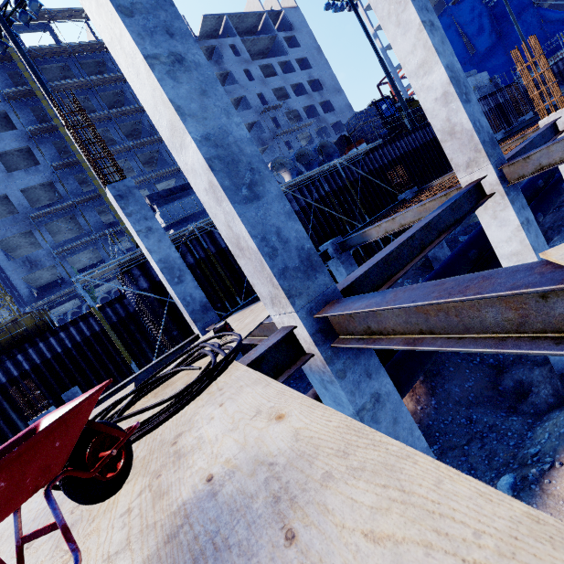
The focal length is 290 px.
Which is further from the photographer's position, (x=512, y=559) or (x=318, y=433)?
(x=318, y=433)

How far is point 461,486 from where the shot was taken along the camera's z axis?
2.18 ft

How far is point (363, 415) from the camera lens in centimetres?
309

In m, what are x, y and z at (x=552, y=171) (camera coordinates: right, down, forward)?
(11.68, -4.78, 12.52)

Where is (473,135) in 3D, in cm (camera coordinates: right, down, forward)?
(348, -265, 527)

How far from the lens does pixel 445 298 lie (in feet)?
5.78

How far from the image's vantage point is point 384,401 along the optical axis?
325cm

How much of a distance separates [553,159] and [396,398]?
4932 mm

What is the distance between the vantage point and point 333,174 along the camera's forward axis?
53.7 ft

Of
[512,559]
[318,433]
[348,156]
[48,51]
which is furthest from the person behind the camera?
[48,51]

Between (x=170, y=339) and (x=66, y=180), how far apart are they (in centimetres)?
3018

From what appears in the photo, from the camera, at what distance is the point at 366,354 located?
3.25 m

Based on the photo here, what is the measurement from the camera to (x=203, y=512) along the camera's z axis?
1.06 m

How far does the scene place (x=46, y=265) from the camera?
2919 cm

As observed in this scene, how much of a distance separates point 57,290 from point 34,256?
12.7 feet

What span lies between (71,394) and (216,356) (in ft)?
49.3

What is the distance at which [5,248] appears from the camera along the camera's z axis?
30.9m

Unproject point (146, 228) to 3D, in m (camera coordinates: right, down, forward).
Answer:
(-3.31, -1.30, 7.18)

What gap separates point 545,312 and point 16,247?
43116 millimetres

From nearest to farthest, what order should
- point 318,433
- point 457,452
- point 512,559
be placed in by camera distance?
point 512,559
point 318,433
point 457,452

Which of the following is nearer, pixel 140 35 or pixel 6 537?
pixel 6 537

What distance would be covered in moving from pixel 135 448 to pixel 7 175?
39224 mm

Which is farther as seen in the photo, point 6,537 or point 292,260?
point 292,260
